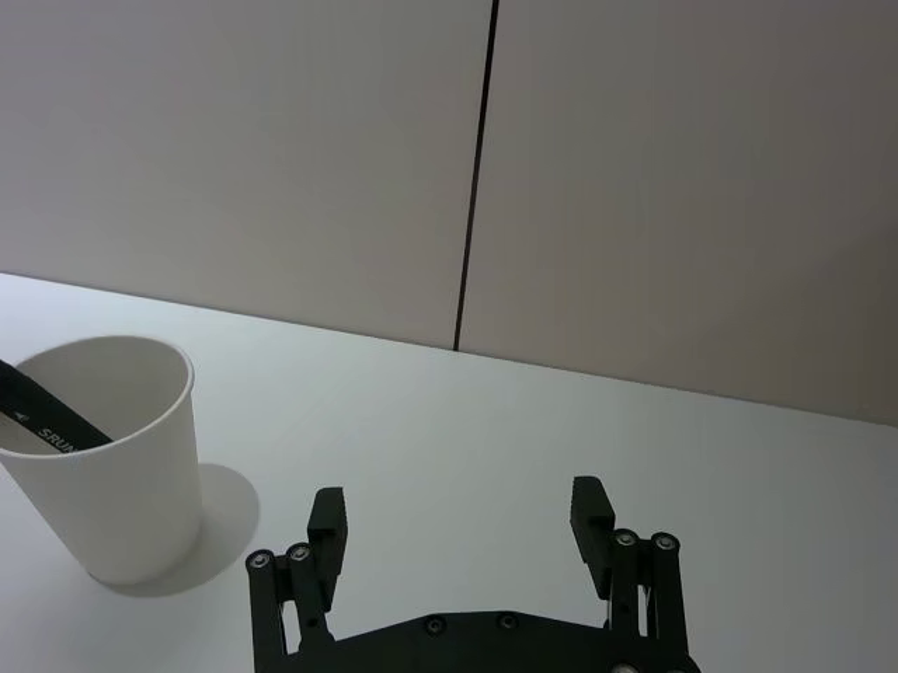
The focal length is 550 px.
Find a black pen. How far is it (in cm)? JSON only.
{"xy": [25, 403], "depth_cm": 25.0}
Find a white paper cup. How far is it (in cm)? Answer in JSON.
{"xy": [119, 501], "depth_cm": 25.1}
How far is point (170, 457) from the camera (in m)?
0.263
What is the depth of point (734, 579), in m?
0.334
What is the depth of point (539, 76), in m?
0.358
